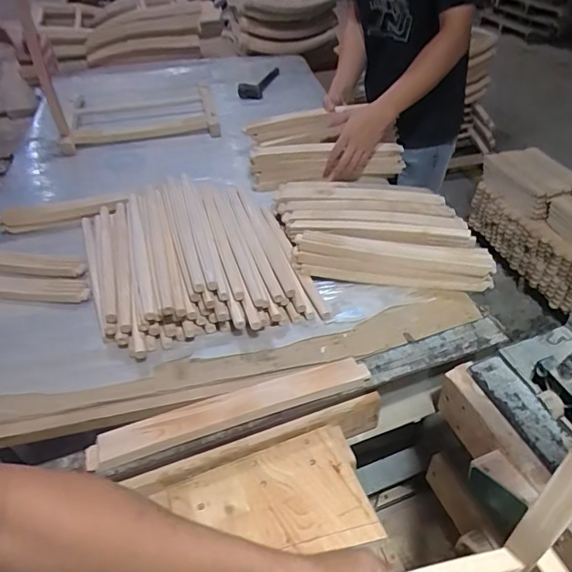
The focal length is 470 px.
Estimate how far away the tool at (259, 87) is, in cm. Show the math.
Edges: (237, 93), (279, 73)
True size parallel to the image plane ≈ 16.5 cm
Size in pixels = √((279 - 237)² + (93 - 73)²) = 47 px
Depth = focal length × true size / size in pixels = 470 × 16.5 / 47 = 165.0 cm
